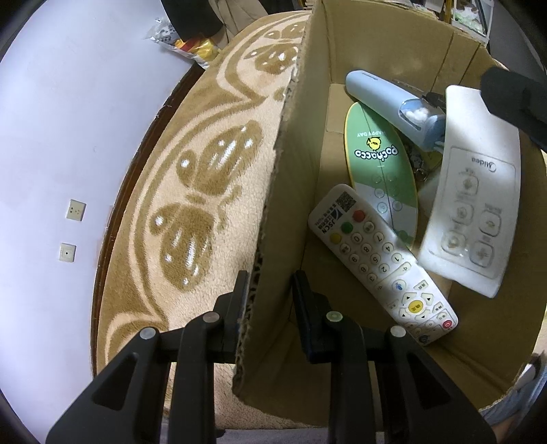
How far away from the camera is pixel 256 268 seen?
2.70 inches

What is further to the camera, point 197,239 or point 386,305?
point 197,239

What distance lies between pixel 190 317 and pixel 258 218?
125 millimetres

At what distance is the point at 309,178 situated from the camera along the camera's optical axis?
0.428 ft

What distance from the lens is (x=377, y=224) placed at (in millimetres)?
122

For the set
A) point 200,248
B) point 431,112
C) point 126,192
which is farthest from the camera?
point 126,192

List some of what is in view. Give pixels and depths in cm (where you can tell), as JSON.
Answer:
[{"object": "pale blue tube-shaped case", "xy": [393, 106], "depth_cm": 11.4}, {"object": "beige rug", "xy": [191, 191], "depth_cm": 22.7}, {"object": "white Midea remote", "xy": [475, 198]}, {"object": "green Pochacco remote", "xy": [379, 171], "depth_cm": 15.0}, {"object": "cardboard box", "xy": [297, 178]}, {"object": "white JSCN remote control", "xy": [383, 263], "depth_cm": 12.4}]

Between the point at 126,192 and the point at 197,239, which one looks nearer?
the point at 197,239

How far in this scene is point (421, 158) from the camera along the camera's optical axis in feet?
0.455

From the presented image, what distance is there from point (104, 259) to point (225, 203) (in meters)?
1.052

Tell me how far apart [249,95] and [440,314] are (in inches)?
11.95

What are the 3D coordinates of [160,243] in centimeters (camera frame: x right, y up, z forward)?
(-13.1, -2.4, 22.8)

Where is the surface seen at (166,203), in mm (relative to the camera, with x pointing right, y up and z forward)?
(-128, 24, 237)

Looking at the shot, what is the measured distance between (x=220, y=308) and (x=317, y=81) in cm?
13.8

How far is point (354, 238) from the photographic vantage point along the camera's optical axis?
0.131 m

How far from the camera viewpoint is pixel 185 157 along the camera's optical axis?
0.244 meters

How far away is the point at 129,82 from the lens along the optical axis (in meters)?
0.639

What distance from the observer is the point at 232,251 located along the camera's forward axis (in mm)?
192
